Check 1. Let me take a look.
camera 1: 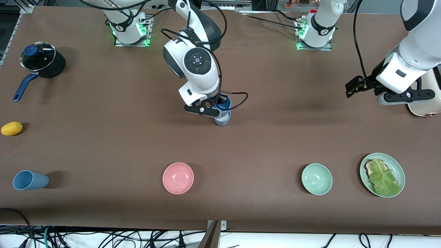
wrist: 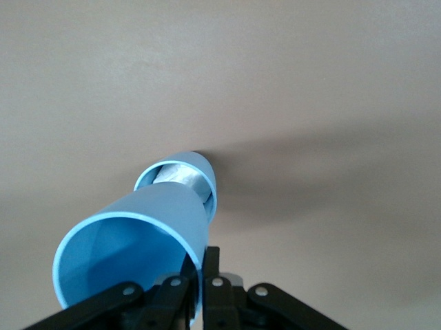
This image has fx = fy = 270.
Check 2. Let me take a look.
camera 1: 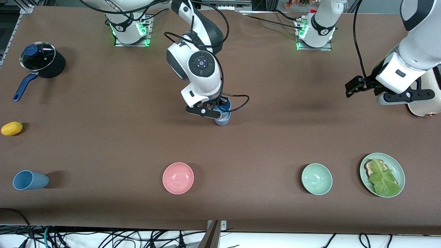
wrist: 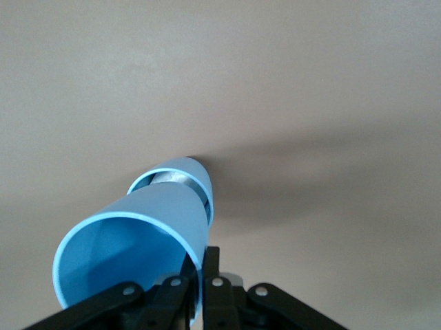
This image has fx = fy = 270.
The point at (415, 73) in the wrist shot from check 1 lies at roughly 312 mm from the camera.
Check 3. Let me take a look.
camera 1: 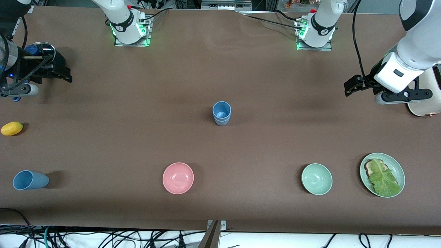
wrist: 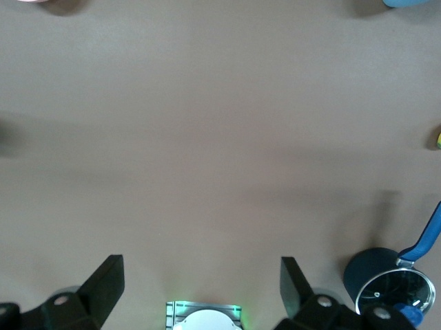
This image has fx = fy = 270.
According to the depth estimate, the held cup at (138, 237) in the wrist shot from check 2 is 215 mm from the camera.
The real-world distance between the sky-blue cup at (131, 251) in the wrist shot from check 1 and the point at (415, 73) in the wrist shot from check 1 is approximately 362 mm.
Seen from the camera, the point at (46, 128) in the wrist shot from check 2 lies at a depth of 323 mm.
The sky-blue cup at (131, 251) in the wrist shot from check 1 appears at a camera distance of 199 mm.
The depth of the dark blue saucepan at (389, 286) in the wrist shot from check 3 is 614 mm.
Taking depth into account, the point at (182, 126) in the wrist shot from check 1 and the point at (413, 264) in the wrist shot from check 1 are 375 mm apart.
